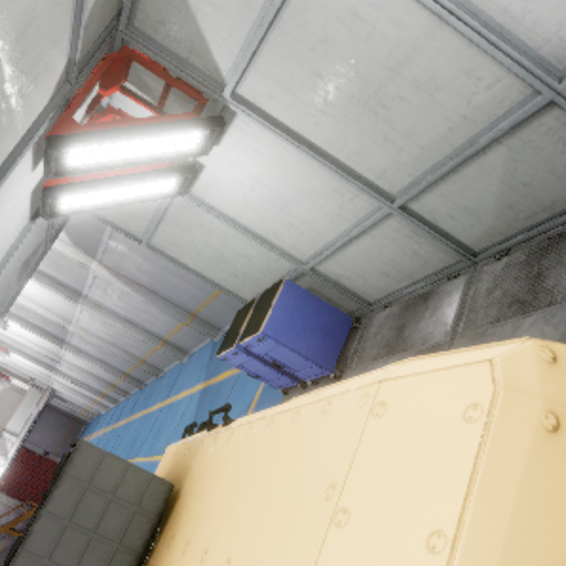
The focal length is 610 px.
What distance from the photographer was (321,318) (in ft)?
25.2

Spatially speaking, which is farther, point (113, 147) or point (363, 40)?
point (113, 147)

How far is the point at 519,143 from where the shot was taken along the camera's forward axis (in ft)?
15.4

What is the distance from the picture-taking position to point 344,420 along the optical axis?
1783 millimetres

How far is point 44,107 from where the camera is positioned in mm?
4678

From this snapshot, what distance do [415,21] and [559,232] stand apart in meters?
2.19

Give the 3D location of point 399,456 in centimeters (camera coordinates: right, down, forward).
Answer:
(29, 43, 150)

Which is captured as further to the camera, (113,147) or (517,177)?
(113,147)

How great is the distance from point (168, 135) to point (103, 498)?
11.7 ft

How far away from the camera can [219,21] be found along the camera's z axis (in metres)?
4.81

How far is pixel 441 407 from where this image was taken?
58.6 inches

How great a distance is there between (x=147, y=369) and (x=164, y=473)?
21422mm

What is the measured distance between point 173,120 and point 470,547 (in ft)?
15.9

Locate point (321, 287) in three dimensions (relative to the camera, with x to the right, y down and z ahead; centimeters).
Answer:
(51, 7, 798)

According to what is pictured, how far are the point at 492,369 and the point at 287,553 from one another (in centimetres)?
75

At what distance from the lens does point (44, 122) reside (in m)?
4.70

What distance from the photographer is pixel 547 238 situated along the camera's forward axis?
5253 mm

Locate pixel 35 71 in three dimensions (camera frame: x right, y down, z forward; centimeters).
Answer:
(-165, -140, 402)

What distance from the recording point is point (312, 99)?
5142mm

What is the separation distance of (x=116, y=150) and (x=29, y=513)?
161 ft

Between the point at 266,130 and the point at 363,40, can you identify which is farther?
the point at 266,130

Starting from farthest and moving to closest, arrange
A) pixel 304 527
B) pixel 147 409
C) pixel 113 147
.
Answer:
pixel 147 409, pixel 113 147, pixel 304 527

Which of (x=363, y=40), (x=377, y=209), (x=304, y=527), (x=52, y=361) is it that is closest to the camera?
(x=304, y=527)
